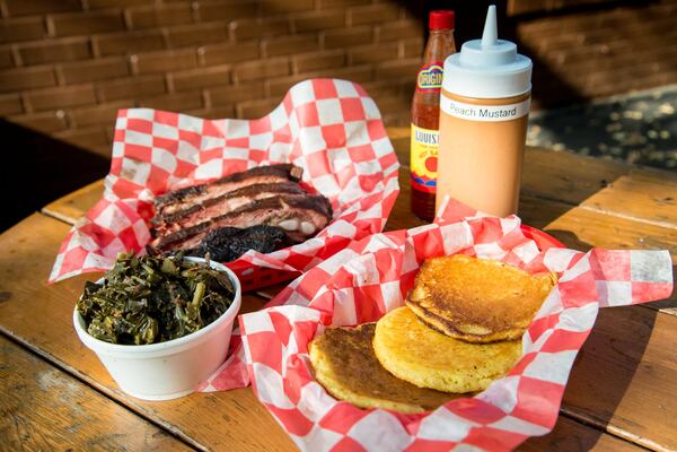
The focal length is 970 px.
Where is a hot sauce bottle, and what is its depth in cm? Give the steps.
Position in the image: (429, 114)
Edge pixels: (418, 216), (440, 10)
Size in the image = √((440 − 418)² + (216 − 10)²) = 207 px
True size ≈ 18.4 cm
Depth = focal length × true size / size in the image = 970 × 18.4 / 207 = 86.2 cm
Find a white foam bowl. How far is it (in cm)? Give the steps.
Position in the image: (167, 356)
Edge pixels: (111, 374), (231, 331)
Size in the image = √((231 − 111)² + (374 − 331)²) = 127 px
True size ≈ 9.0 cm
Depth = focal length × true size / size in the image = 970 × 9.0 / 127 = 68.7 cm
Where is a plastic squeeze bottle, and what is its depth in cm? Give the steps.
Position in the image: (484, 123)
Edge pixels: (480, 209), (491, 6)
Size in the image = √((491 − 480)² + (209 − 6)²) = 203 px
True size ≈ 16.5 cm
Depth = focal length × true size / size in the image = 970 × 16.5 / 203 = 78.8 cm
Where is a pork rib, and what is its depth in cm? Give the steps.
Position in the image: (255, 214)
Edge pixels: (151, 241), (330, 207)
Size in the image = √((330 − 151)² + (241 − 207)²) = 182 px
True size ≈ 16.1 cm
Depth = focal length × true size / size in the image = 970 × 16.1 / 182 = 85.8 cm
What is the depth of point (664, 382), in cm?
68.2
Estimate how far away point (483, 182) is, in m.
0.814
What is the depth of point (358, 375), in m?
0.667
